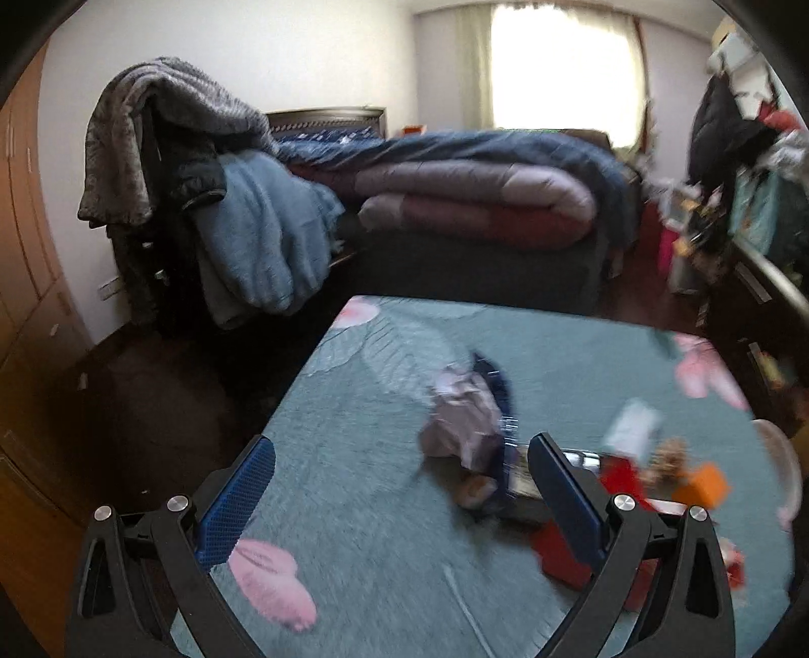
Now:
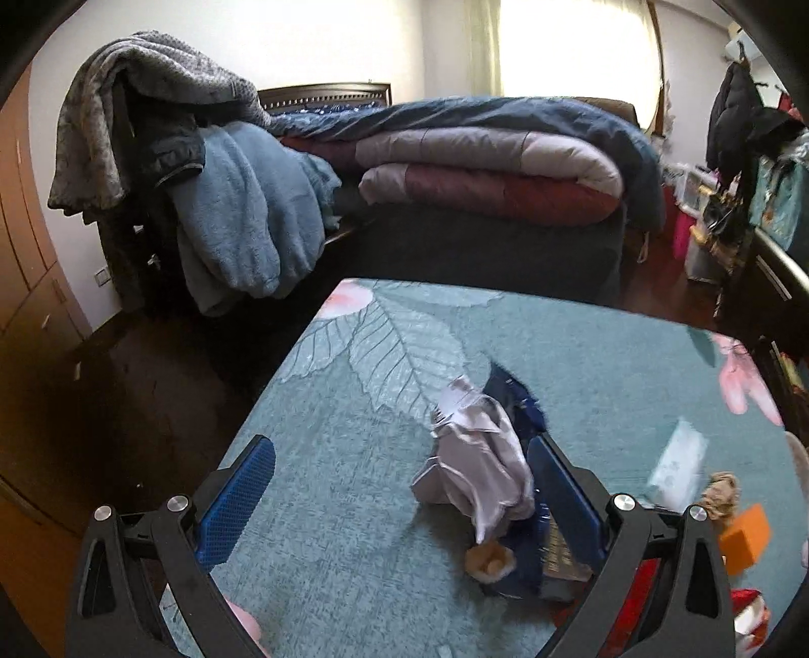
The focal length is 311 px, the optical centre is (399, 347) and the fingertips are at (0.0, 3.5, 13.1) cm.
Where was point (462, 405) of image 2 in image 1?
[452, 382]
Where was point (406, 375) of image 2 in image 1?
[408, 369]
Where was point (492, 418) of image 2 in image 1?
[472, 383]
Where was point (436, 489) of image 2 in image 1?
[434, 441]
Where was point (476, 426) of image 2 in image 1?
[461, 392]
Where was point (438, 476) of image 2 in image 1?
[434, 428]
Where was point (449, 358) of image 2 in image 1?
[442, 356]
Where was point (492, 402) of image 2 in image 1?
[473, 374]
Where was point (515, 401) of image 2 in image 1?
[490, 371]
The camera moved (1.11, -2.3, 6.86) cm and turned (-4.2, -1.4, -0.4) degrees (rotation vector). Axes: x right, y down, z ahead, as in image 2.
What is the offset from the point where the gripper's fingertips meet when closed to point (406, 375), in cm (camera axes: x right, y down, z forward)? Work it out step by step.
In image 1: (408, 369)
Lens distortion: small
Corrected for the turn = (408, 369) rotated by (4.2, 1.4, 0.4) degrees = (416, 346)
Parallax in y = 346 - 375 = -29 px
Pixels from centre = 346 - 347 = -1 px
Depth = (focal length × move down - pixels from centre × move ahead) / parallax = (311 × (-2.3) - (-1) × 6.86) / (-29) = (-715.3 - (-6.86)) / (-29) = -708.44 / (-29) = 24.4 cm
Right of the camera = (x - centre x) × depth / focal length = (406 - 399) × 24.4 / 311 = 0.5 cm
Down from the camera = (y - centre y) × depth / focal length = (375 - 347) × 24.4 / 311 = 2.2 cm
Offset = (right, down, depth) - fingertips = (0.5, 2.2, 24.4) - (0.0, 3.5, 13.1) = (0.5, -1.3, 11.3) cm
If I closed now, would that point be between the fingertips? no
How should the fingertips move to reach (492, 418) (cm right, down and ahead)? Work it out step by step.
In image 1: (472, 383)
Lens distortion: small
Corrected for the turn = (472, 383) rotated by (4.2, 1.4, 0.4) degrees = (479, 361)
Parallax in y = 361 - 418 = -57 px
Pixels from centre = 361 - 347 = 14 px
Depth = (focal length × move down - pixels from centre × move ahead) / parallax = (311 × (-2.3) - 14 × 6.86) / (-57) = (-715.3 - 96.04) / (-57) = -811.34 / (-57) = 14.2 cm
Right of the camera ≈ 4.5 cm
Down from the camera ≈ 3.4 cm
Offset = (right, down, depth) - fingertips = (4.5, 3.4, 14.2) - (0.0, 3.5, 13.1) = (4.5, -0.1, 1.1) cm
If I closed now, would that point be between the fingertips? maybe
